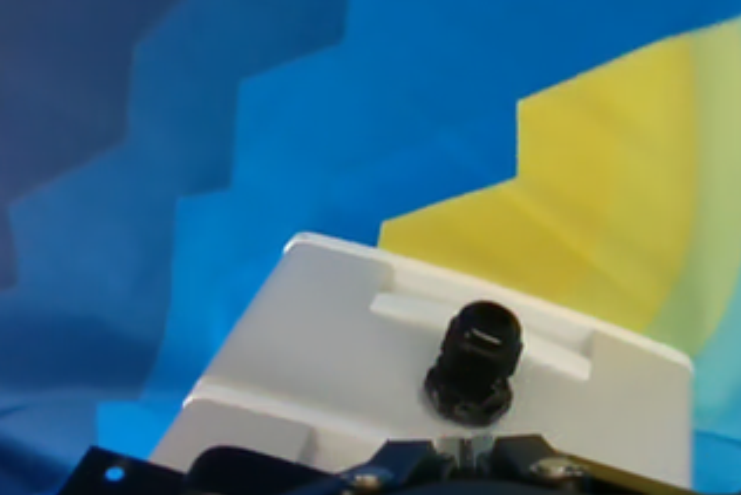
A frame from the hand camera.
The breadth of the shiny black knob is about 26 millimetres.
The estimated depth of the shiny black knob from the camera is 348 millimetres.
